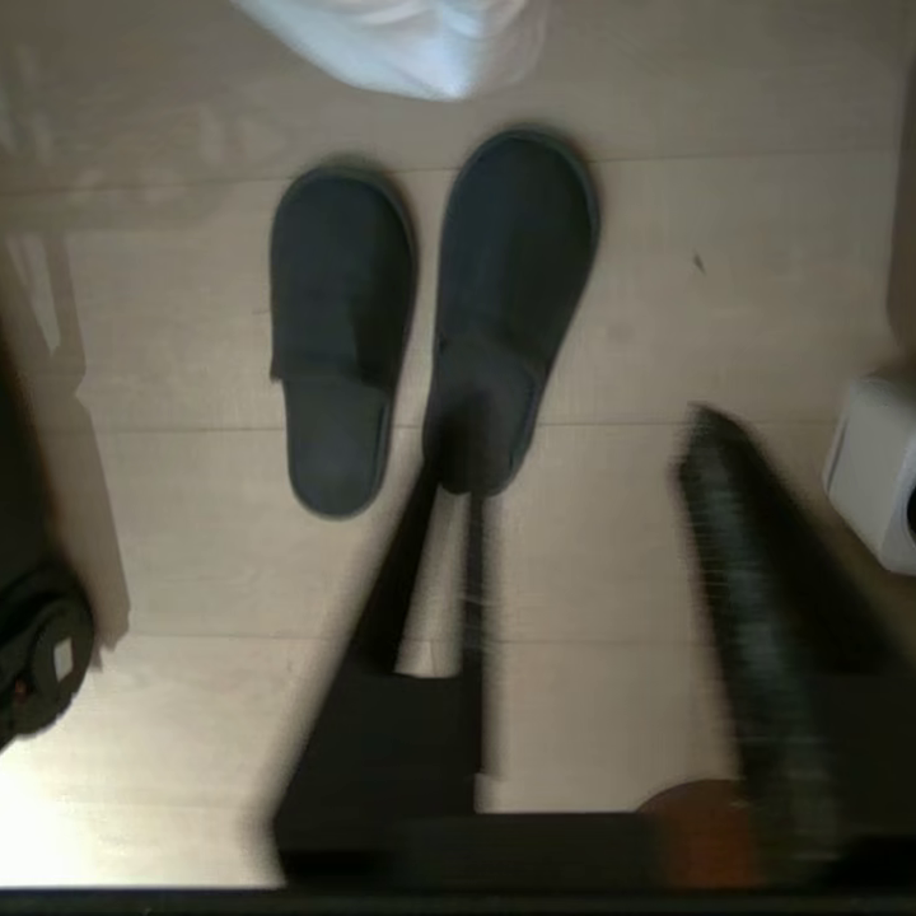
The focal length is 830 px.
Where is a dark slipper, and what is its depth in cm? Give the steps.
Position in the image: (340, 237)
Endpoints: (342, 168), (342, 515)
Apparent size = 515 - 168 = 347 px
Real size: about 28.6 cm
Distance from the camera = focal length * real size / apparent size = 830 * 28.6 / 347 = 68.4 cm
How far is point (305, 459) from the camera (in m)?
0.701
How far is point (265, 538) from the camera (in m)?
0.768
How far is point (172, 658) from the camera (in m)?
0.833
